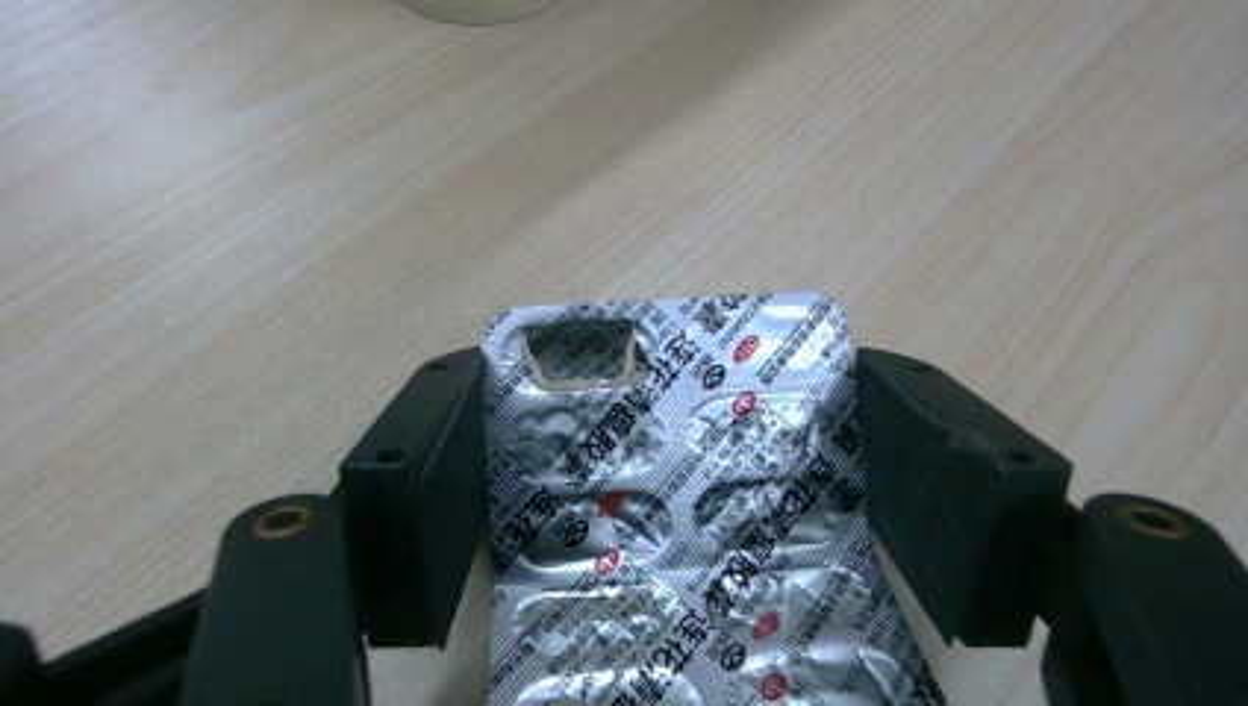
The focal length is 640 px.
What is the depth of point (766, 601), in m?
0.082
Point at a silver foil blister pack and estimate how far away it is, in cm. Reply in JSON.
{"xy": [690, 589], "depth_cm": 8.3}
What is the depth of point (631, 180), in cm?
13.8
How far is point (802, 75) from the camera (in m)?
0.154
